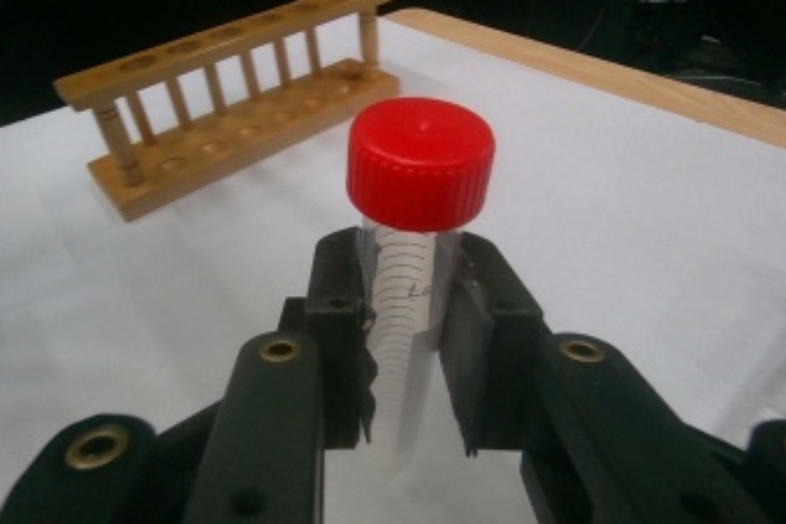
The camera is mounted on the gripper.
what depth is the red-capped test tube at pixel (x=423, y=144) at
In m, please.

Approximately 0.058 metres.

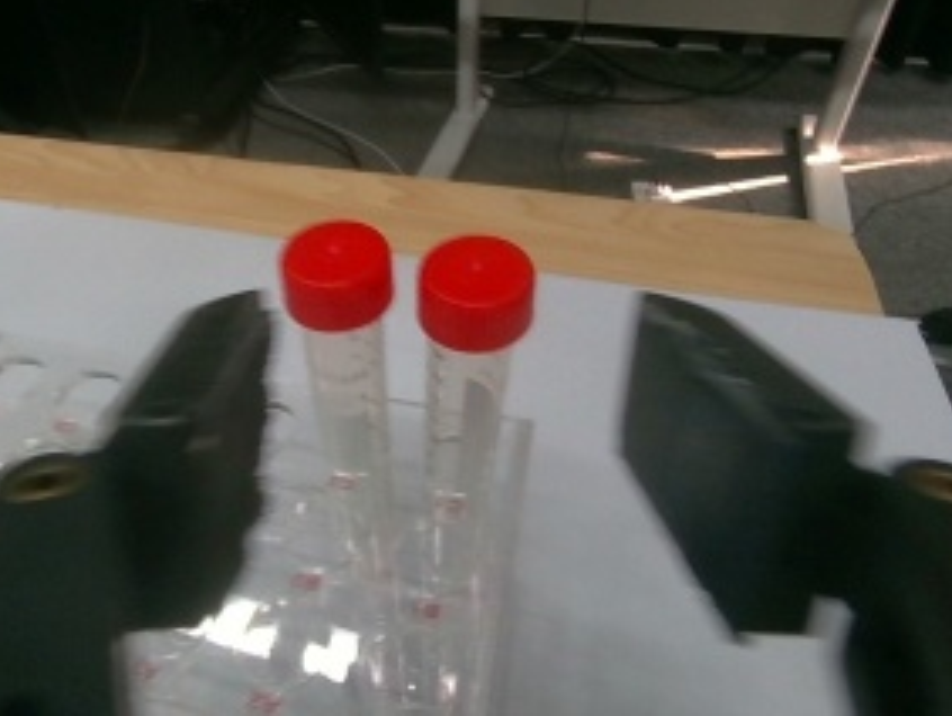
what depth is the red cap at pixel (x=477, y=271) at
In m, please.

Approximately 0.128 metres.

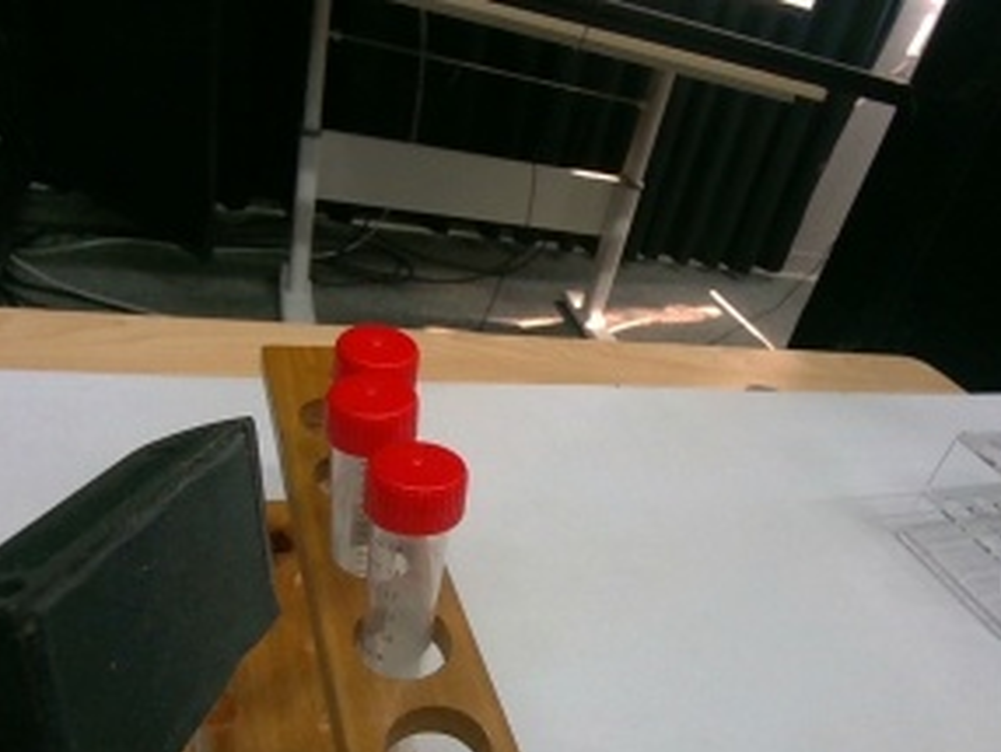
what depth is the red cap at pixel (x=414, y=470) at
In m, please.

Approximately 0.153 metres.

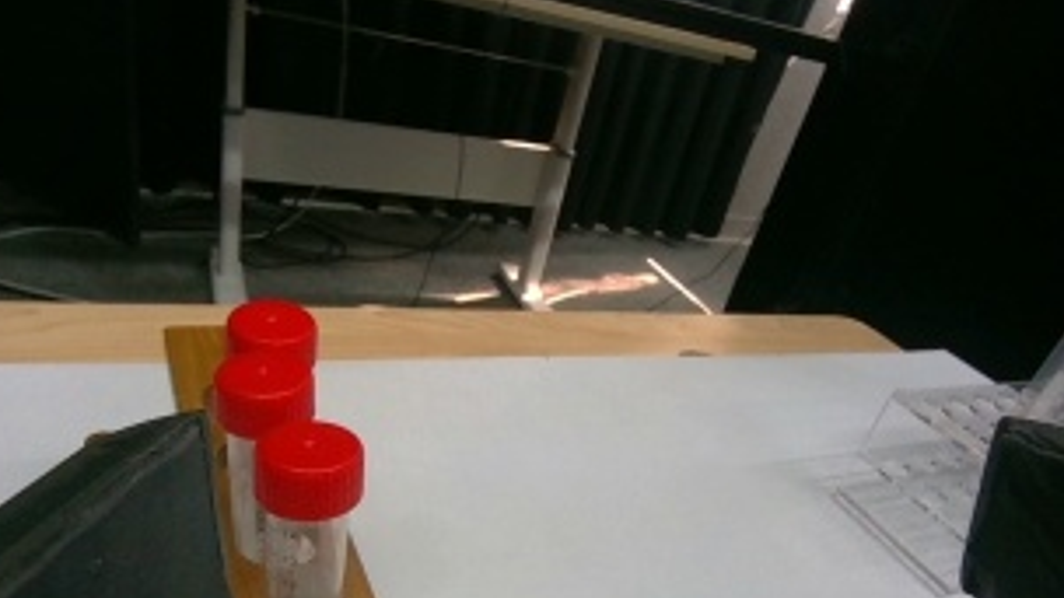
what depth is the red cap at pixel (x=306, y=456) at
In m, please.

Approximately 0.143 metres.

